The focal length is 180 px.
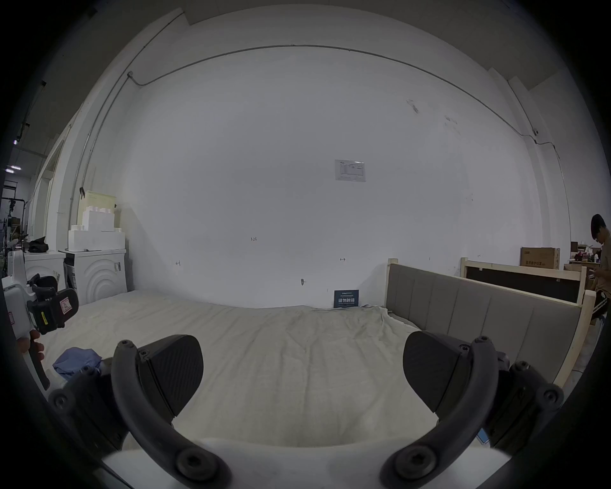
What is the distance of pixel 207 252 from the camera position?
119.4cm

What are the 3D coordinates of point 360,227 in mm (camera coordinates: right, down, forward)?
(380, -122, 1221)

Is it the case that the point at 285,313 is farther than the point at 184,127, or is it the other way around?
the point at 184,127

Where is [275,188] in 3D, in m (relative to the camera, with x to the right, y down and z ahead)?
(-0.212, -0.393, 1.203)

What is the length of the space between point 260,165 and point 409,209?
1.162 metres

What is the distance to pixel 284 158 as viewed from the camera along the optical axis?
120.1 centimetres

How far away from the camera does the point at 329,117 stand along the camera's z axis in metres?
1.204

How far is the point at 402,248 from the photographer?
122.8 centimetres

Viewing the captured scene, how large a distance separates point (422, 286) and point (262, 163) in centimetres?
125.2

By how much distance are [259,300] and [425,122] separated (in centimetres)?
216.0

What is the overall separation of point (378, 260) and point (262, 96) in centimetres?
164.4

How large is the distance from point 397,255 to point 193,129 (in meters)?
1.982

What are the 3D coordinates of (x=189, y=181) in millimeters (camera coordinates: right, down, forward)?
(-919, -498, 1182)

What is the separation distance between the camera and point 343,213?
1.217m

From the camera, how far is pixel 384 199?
122.4cm

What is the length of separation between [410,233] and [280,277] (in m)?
1.013

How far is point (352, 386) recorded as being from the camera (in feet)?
1.406

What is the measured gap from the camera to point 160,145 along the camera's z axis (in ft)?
3.813

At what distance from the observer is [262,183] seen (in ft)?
3.935

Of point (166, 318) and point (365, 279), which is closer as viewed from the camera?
point (166, 318)

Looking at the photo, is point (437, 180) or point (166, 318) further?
point (437, 180)
